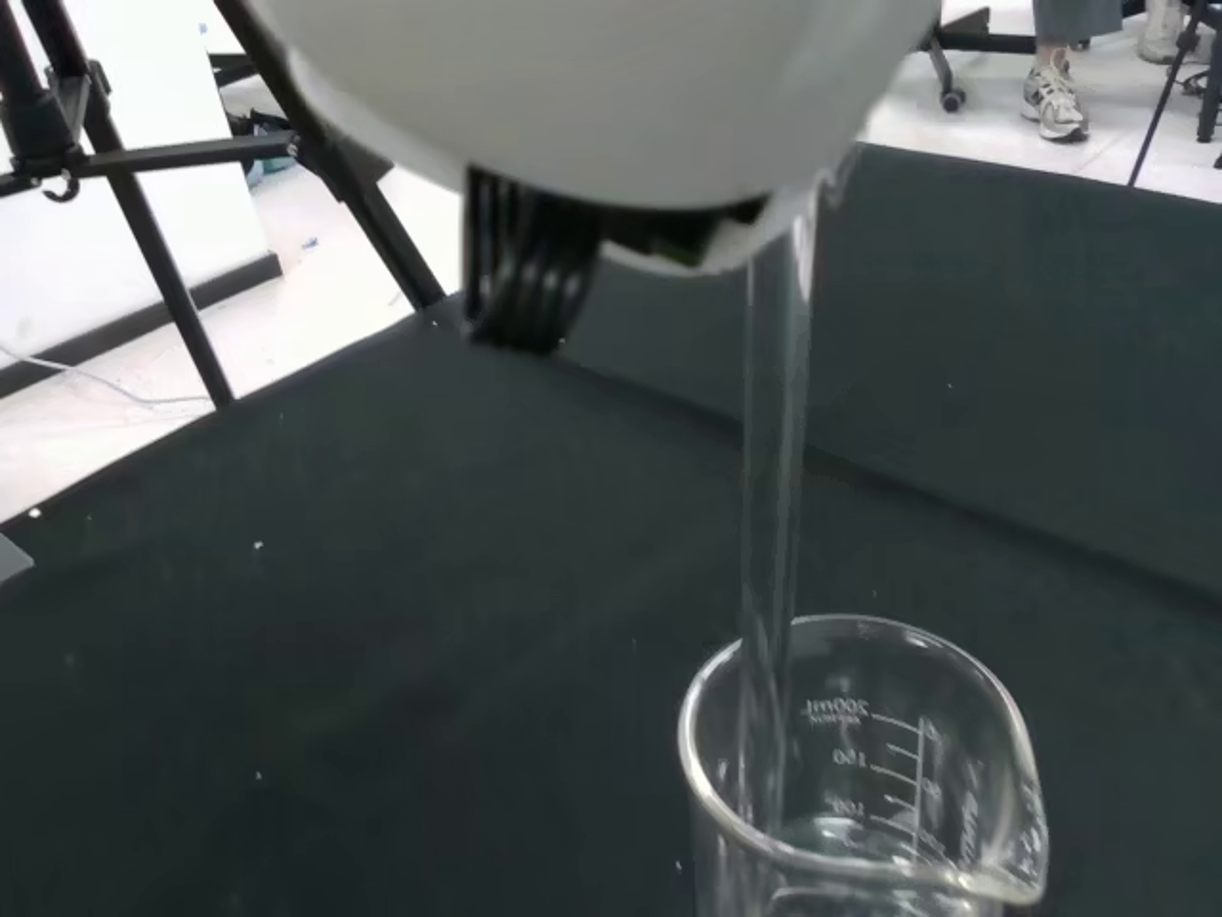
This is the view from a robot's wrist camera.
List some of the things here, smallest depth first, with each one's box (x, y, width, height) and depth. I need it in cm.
1. clear glass beaker: [678, 615, 370, 302], 27.0 cm
2. black metal tripod: [0, 0, 445, 407], 67.2 cm
3. white sneaker: [1022, 63, 68, 80], 281.7 cm

